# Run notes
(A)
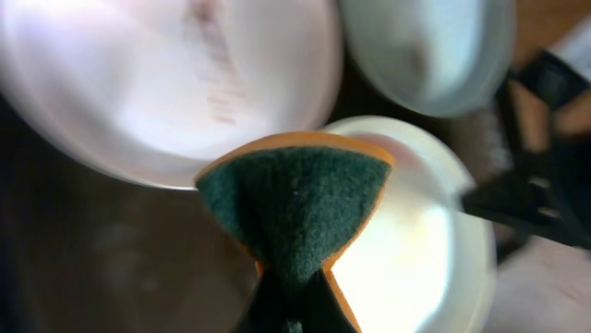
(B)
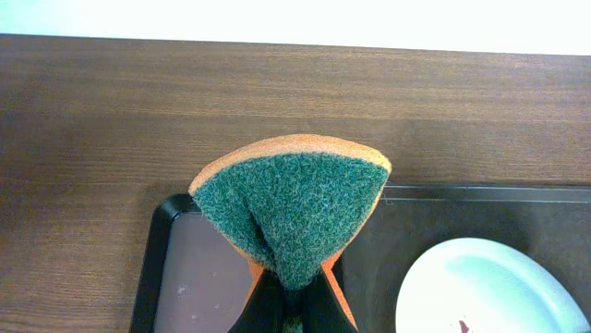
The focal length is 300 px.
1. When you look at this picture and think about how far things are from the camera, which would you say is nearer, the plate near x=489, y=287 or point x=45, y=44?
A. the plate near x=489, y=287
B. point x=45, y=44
A
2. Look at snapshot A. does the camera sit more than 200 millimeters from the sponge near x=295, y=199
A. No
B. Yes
A
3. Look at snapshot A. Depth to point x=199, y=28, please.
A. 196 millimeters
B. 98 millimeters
A
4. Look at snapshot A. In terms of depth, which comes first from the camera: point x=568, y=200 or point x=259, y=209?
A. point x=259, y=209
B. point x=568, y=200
A
